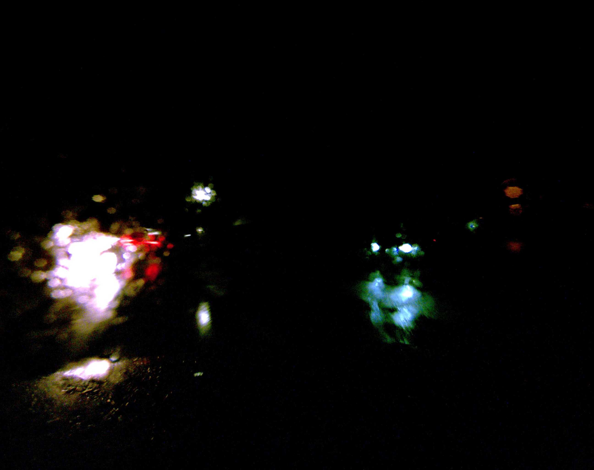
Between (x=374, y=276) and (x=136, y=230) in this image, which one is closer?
(x=374, y=276)

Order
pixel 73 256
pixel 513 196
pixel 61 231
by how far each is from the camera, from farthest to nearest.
pixel 61 231 → pixel 513 196 → pixel 73 256

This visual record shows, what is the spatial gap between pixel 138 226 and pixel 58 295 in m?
35.9

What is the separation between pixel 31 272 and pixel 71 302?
8438 mm

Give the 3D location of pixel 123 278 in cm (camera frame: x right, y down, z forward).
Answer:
(-682, 162, 814)

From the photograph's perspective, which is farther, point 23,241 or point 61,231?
point 61,231

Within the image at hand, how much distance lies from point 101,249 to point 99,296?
15.9 metres

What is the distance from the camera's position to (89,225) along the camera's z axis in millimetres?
63023

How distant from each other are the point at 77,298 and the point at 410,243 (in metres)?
12.5

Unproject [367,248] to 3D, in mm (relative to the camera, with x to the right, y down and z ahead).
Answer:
(6584, 1064, 19875)

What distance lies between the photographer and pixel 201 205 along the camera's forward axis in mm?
51930

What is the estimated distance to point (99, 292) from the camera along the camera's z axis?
20.3ft

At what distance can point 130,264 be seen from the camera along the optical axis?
1481 cm

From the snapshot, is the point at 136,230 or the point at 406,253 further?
the point at 136,230

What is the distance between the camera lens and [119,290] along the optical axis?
6542 mm

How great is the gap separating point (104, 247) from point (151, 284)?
53.3 ft

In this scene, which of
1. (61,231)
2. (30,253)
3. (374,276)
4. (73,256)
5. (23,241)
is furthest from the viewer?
(61,231)

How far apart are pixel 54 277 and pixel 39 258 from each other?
12.4 m

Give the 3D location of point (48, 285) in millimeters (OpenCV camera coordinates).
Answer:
(-8422, 1628, 7024)

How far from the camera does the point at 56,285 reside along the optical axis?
7.00 metres

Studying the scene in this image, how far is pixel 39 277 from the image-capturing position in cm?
854

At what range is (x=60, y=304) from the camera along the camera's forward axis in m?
5.20

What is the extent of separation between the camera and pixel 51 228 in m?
42.6
